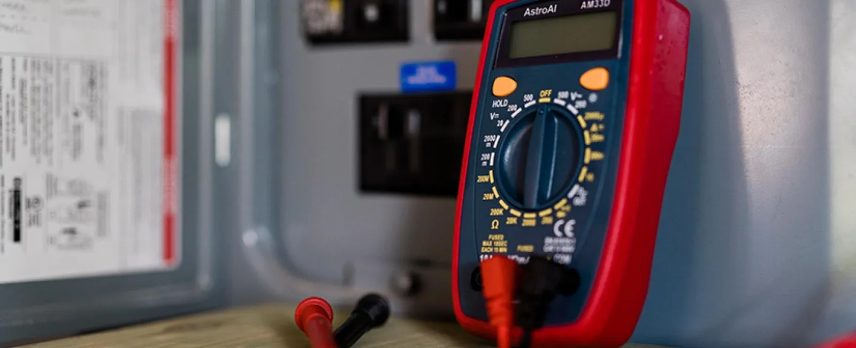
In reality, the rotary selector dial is 4.3 cm wide.
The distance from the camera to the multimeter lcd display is 51.4 cm.
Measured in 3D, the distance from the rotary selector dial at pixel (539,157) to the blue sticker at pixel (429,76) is 13.2 cm.
